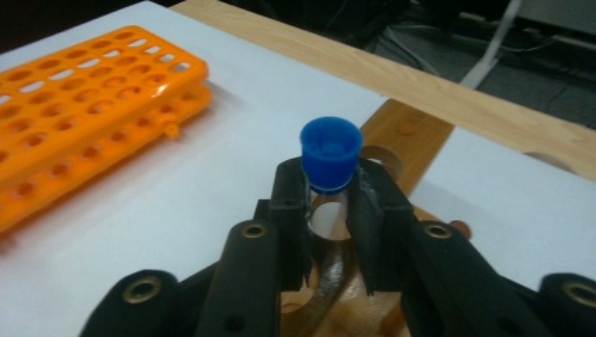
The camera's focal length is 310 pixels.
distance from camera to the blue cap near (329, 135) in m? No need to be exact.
0.07 meters

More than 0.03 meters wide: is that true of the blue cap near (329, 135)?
no

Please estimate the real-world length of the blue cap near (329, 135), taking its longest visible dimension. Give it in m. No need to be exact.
0.02 meters

